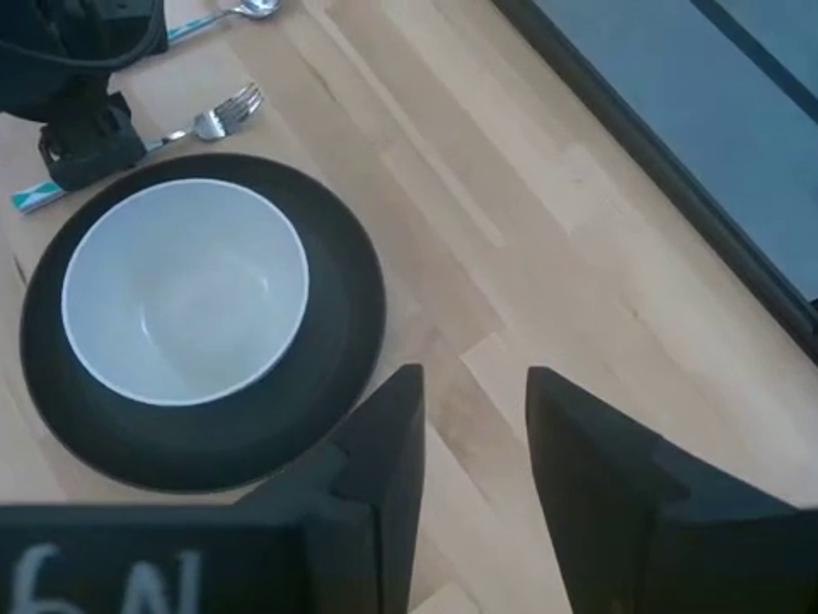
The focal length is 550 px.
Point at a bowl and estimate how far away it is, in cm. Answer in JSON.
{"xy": [186, 280], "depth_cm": 40.2}
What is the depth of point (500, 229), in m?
0.469
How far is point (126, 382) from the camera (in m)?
0.332
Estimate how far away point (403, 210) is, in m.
0.466
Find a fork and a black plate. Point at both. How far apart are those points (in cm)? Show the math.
Fork: at (220, 120), depth ≈ 47.5 cm
Black plate: at (198, 449), depth ≈ 35.7 cm
Offset in the image plane ≈ 25.5 cm
Depth offset = 47.5 − 35.7 = 11.8 cm
Distance = √(offset in the image plane² + depth offset²) = √(25.5² + 11.8²) = 28.1 cm
